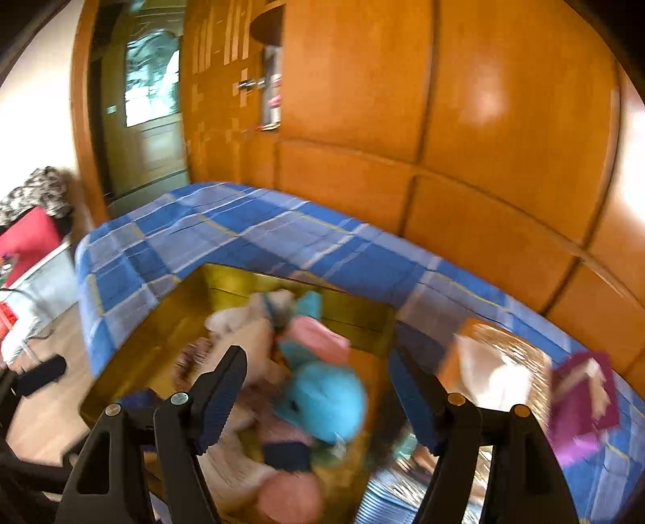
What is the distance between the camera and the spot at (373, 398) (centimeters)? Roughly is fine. ~24 cm
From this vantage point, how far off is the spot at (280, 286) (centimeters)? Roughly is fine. ~32 cm
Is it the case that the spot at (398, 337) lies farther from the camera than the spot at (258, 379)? Yes
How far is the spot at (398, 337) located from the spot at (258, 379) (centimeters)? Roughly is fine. ~20 cm
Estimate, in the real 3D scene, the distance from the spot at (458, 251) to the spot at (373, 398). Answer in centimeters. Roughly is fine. ~37 cm
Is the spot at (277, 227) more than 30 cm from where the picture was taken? Yes
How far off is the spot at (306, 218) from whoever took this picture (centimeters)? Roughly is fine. ~55 cm
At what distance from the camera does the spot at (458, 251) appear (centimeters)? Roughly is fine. ~45 cm
